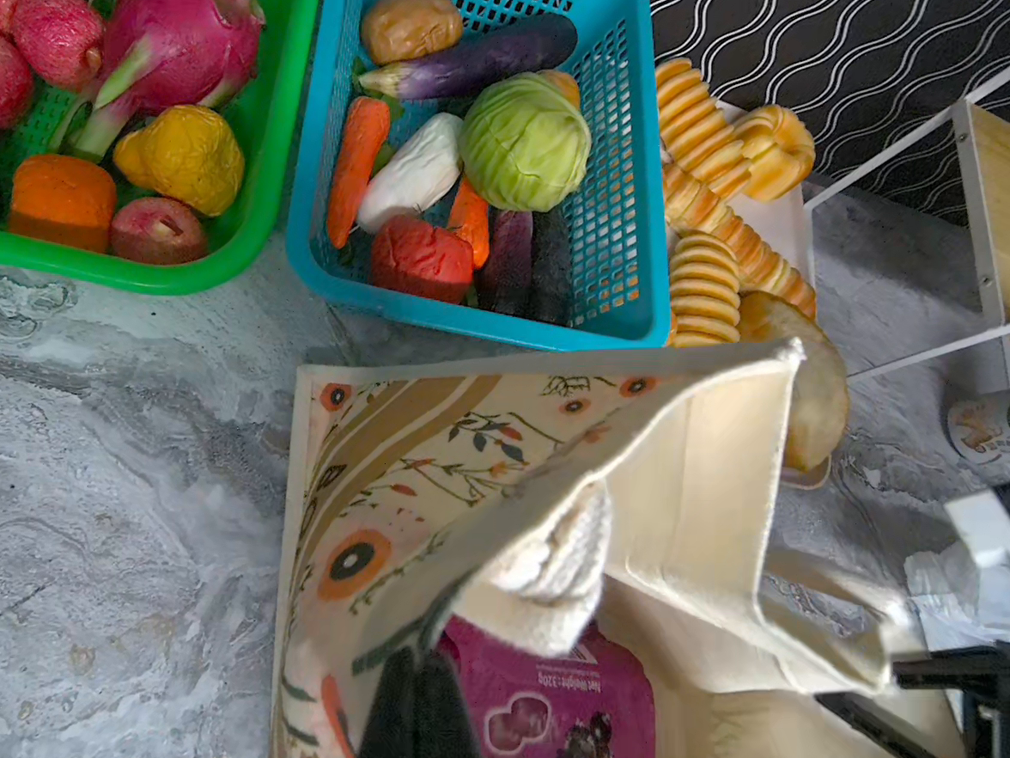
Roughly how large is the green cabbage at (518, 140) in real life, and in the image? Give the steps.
True size ~ 9.3 cm
Edges: (478, 98), (568, 194)
Size in the image = sqrt((568 - 478)**2 + (194 - 98)**2) = 132 px
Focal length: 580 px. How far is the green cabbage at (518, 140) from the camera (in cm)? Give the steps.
Depth = focal length * true size / size in the image = 580 * 9.3 / 132 = 40.9 cm
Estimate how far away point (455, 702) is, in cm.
7.9
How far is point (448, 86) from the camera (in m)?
0.49
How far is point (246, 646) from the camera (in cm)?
36.2
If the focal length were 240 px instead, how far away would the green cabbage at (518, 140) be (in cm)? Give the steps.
Depth = focal length * true size / size in the image = 240 * 9.3 / 132 = 16.9 cm
